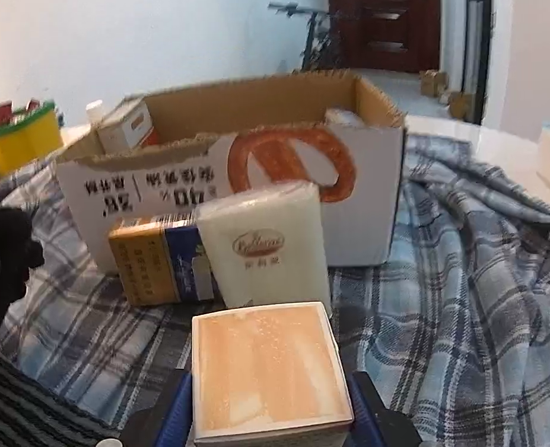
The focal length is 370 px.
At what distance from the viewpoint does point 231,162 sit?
7.70 inches

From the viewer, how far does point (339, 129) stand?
18.0 cm

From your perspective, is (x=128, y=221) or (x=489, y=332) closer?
(x=489, y=332)

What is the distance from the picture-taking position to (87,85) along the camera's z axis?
0.932 meters

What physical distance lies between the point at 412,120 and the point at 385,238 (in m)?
0.320

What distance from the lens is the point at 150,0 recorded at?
110.1 centimetres

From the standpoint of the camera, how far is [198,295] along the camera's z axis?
0.211 meters

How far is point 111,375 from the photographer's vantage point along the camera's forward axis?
172mm

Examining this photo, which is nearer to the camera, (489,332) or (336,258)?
(489,332)

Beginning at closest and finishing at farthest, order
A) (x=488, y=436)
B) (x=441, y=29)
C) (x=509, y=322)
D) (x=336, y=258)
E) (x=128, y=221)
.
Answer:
(x=488, y=436)
(x=509, y=322)
(x=128, y=221)
(x=336, y=258)
(x=441, y=29)

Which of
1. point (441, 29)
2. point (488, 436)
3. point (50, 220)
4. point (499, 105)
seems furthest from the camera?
point (441, 29)

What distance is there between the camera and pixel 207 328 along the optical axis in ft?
0.409

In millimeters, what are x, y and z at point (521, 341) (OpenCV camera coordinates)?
(122, 52, 142)

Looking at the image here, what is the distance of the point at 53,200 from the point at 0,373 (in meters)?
0.241

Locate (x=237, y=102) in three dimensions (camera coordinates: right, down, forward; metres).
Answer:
(-0.031, -0.105, 0.300)

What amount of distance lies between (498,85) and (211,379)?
1659 millimetres

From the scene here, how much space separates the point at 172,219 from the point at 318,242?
83 millimetres

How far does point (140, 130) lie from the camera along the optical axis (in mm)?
279

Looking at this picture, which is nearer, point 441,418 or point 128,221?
point 441,418

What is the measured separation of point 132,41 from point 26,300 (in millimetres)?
1135

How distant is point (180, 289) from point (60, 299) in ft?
0.343

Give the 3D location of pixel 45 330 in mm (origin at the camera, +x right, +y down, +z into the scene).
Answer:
(-155, 66, 202)

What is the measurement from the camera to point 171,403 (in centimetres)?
8.7
